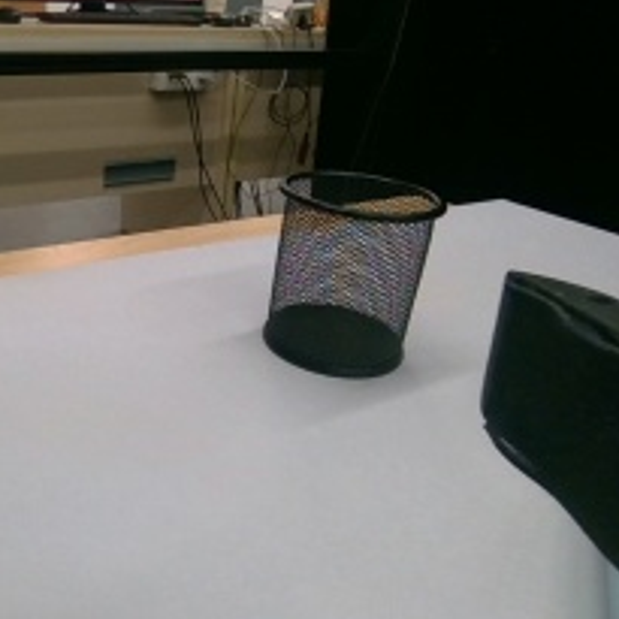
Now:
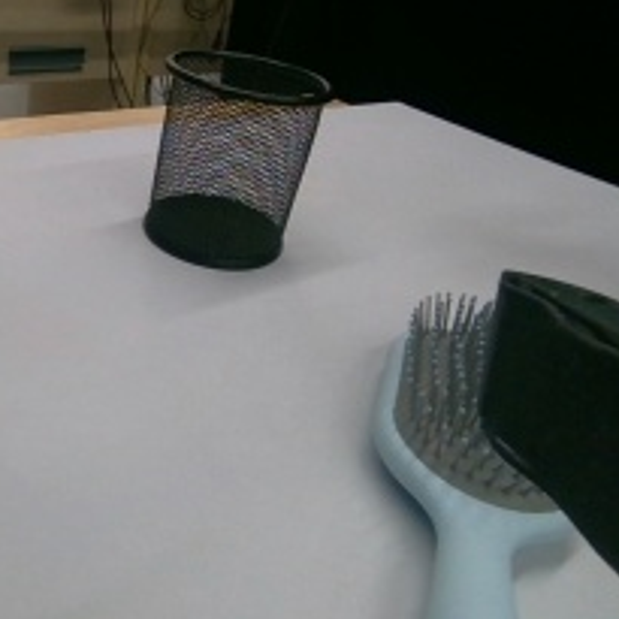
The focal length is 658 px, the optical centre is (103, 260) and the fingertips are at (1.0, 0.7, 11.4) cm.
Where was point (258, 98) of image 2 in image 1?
[371, 216]
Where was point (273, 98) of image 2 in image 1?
[386, 215]
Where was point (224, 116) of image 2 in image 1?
[340, 233]
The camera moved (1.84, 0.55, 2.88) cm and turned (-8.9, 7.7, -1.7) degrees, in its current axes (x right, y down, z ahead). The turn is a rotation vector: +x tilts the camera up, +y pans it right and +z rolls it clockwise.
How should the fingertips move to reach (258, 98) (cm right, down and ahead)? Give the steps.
Same point in image 1: (371, 216)
Lens distortion: small
With the camera's turn undone = (371, 216) rotated by (8.9, -7.7, 1.7) degrees = (280, 122)
Disparity in y = 122 − 98 = 24 px
Pixels from centre = 122 − 260 = -138 px
Depth = (focal length × move down − pixels from centre × move ahead) ÷ disparity = (658 × 0.55 − (-138) × 2.88) ÷ 24 = (361.9 − (-397.44)) ÷ 24 = 759.34 ÷ 24 = 31.6 cm
Right of the camera = (x − centre x) × depth ÷ focal length = (258 − 103) × 31.6 ÷ 658 = 7.4 cm
Down from the camera = (y − centre y) × depth ÷ focal length = (98 − 260) × 31.6 ÷ 658 = -7.8 cm
From the fingertips = (right, down, depth) − fingertips = (7.4, -7.8, 31.6) − (1.0, 0.7, 11.4) = (6.4, -8.5, 20.2) cm
Would the fingertips close on that exact spot? no
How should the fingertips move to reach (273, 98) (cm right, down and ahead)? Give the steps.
Same point in image 1: (386, 215)
Lens distortion: small
With the camera's turn undone = (386, 215) rotated by (8.9, -7.7, 1.7) degrees = (294, 122)
Disparity in y = 122 − 98 = 24 px
Pixels from centre = 122 − 260 = -138 px
Depth = (focal length × move down − pixels from centre × move ahead) ÷ disparity = (658 × 0.55 − (-138) × 2.88) ÷ 24 = (361.9 − (-397.44)) ÷ 24 = 759.34 ÷ 24 = 31.6 cm
Right of the camera = (x − centre x) × depth ÷ focal length = (273 − 103) × 31.6 ÷ 658 = 8.2 cm
Down from the camera = (y − centre y) × depth ÷ focal length = (98 − 260) × 31.6 ÷ 658 = -7.8 cm
From the fingertips = (right, down, depth) − fingertips = (8.2, -7.8, 31.6) − (1.0, 0.7, 11.4) = (7.2, -8.5, 20.2) cm
Would the fingertips close on that exact spot? no
